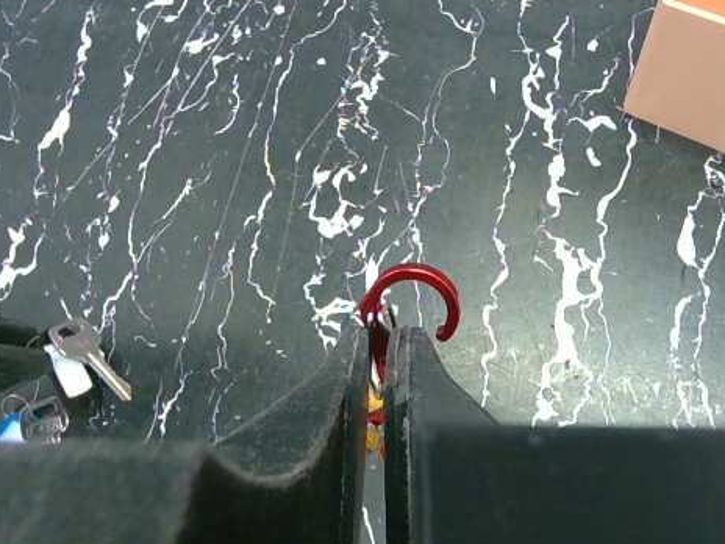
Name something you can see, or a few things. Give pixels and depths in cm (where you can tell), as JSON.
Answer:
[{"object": "red keyring", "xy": [413, 274]}, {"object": "silver key", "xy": [85, 354], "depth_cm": 32.7}]

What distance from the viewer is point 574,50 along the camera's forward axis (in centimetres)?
33.1

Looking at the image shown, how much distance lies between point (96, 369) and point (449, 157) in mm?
215

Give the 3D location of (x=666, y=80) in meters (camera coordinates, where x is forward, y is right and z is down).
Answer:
(0.274, 0.142, -0.090)

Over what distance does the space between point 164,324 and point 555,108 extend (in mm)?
241

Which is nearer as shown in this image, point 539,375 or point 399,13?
point 539,375

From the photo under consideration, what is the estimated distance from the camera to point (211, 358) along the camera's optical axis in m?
0.330

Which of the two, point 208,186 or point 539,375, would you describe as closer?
point 539,375

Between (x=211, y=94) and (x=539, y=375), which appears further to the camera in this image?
(x=211, y=94)

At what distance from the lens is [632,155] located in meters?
0.308

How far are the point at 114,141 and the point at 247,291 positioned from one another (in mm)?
132

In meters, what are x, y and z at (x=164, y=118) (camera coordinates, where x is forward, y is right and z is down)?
(0.377, -0.117, -0.092)

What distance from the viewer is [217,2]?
15.45 inches

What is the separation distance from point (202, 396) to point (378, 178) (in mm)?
147

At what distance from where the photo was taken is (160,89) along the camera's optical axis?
0.384 meters

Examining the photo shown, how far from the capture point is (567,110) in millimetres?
322

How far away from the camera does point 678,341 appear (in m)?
0.280

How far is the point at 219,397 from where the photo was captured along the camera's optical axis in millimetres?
324
